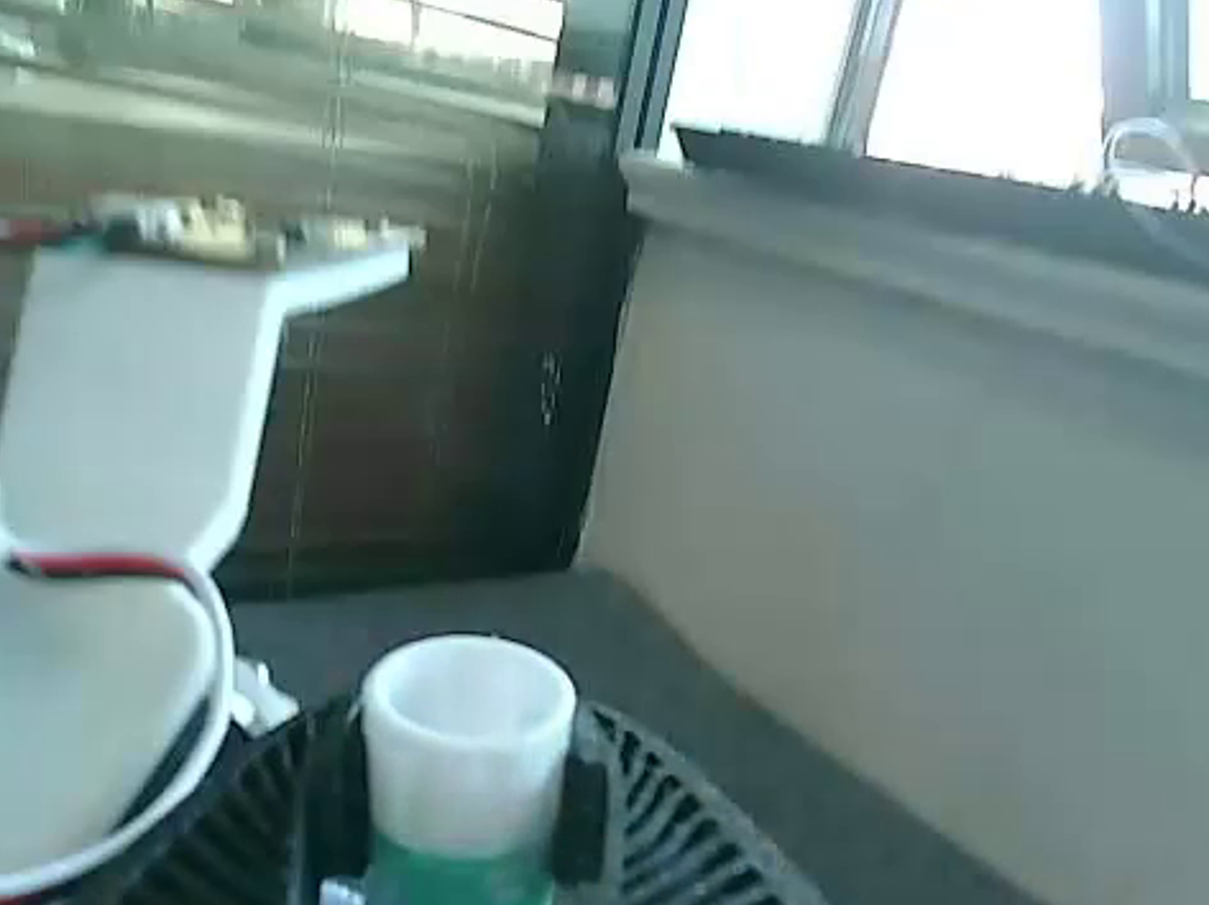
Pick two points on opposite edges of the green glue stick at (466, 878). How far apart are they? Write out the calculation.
Physical span ≈ 1.9 cm
Endpoints: (366, 878), (550, 878)
Apparent span = 550 - 366 = 184 px
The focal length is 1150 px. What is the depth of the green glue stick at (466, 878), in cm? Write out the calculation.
Depth = focal length × physical span / apparent span = 1150 × 1.9 / 184 = 11.9 cm
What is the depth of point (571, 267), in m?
0.756
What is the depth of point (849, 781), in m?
0.584
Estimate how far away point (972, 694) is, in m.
0.542
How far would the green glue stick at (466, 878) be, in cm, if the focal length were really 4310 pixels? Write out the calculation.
Depth = focal length × physical span / apparent span = 4310 × 1.9 / 184 = 44.5 cm
